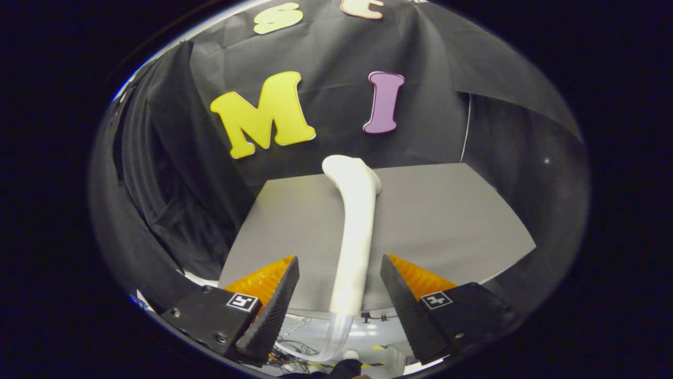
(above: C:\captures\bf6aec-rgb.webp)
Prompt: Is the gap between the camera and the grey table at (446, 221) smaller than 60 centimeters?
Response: Yes.

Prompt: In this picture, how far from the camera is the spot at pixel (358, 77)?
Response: About 44.1 centimeters.

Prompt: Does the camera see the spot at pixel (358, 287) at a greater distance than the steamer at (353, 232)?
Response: No.

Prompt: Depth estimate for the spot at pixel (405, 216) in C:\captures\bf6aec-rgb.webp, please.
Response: About 26.8 centimeters.

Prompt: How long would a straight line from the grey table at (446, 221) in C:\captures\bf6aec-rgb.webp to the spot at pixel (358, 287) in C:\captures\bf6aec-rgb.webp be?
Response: About 19.3 centimeters.

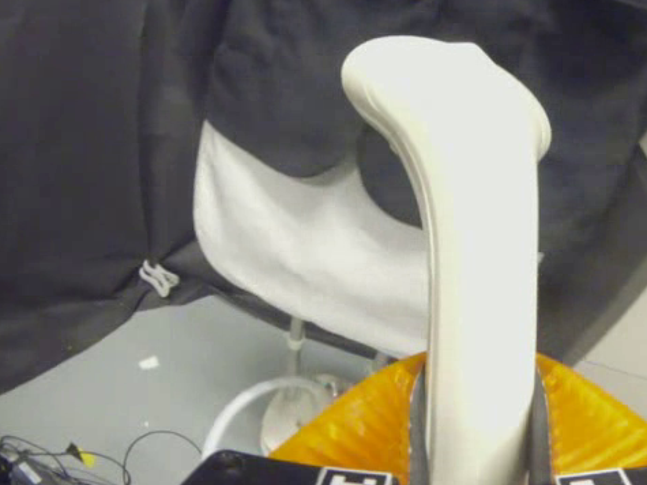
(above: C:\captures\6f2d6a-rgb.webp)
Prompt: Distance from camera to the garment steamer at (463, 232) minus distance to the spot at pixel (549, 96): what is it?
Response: About -13.9 centimeters.

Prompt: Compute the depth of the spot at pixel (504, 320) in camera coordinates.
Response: About 11.3 centimeters.

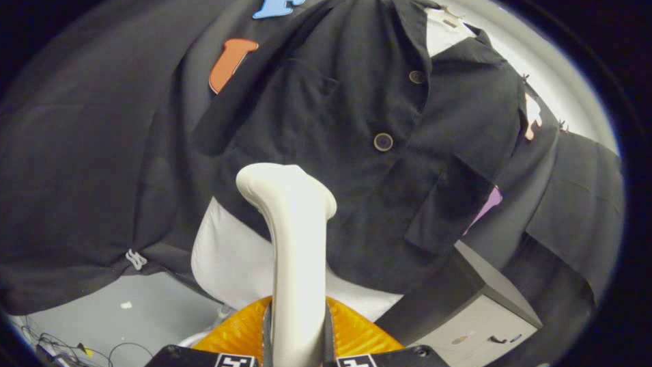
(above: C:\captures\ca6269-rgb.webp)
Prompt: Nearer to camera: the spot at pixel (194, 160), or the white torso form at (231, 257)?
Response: The white torso form at (231, 257).

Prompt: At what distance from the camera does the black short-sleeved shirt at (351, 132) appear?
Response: About 25.4 centimeters.

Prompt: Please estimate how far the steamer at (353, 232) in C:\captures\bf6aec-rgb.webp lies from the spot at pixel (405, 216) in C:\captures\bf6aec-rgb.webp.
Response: About 11.4 centimeters.

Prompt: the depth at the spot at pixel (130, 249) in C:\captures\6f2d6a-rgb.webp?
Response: About 138.0 centimeters.

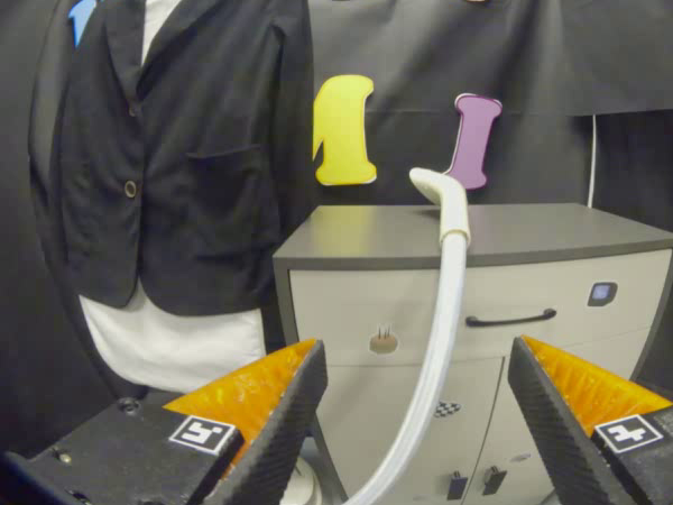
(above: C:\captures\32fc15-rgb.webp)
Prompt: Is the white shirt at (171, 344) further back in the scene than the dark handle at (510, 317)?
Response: Yes.

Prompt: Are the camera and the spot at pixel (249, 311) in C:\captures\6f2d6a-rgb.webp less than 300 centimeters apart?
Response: Yes.

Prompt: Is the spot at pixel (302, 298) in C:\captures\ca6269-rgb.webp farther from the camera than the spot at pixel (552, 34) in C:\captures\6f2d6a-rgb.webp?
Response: No.

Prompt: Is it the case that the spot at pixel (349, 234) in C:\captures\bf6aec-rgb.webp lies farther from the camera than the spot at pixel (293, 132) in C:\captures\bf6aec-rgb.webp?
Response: No.

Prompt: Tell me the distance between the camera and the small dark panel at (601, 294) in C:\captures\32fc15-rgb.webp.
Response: About 37.6 centimeters.

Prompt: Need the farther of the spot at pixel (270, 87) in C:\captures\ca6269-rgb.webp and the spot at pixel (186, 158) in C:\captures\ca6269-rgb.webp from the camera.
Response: The spot at pixel (186, 158) in C:\captures\ca6269-rgb.webp.

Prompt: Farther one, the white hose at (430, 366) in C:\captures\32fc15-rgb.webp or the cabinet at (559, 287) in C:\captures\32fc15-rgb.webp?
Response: The cabinet.

